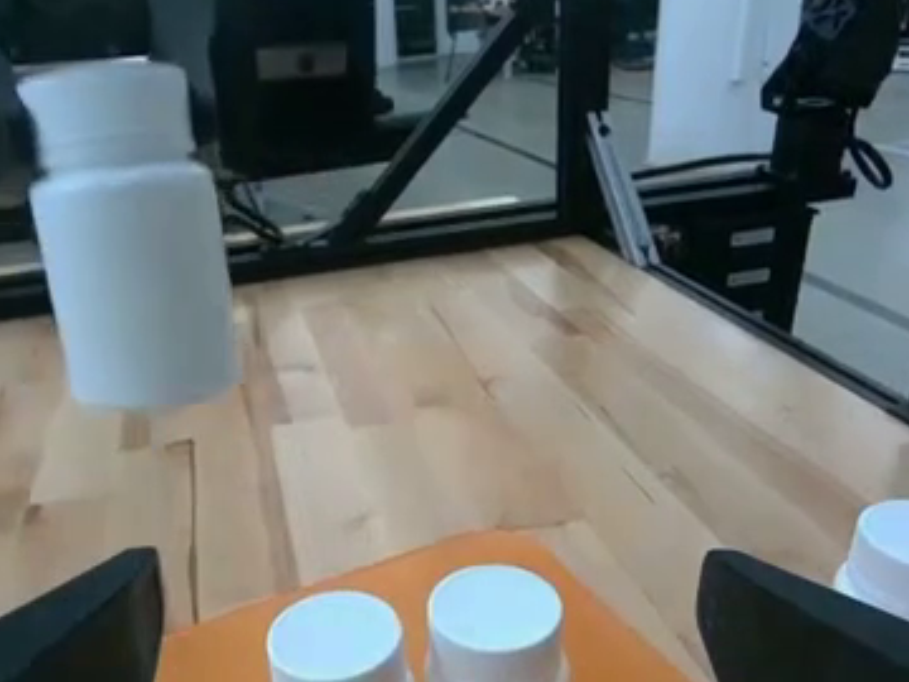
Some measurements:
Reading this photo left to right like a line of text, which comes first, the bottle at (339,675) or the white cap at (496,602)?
The bottle

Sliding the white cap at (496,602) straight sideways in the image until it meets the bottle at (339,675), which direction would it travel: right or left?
Left

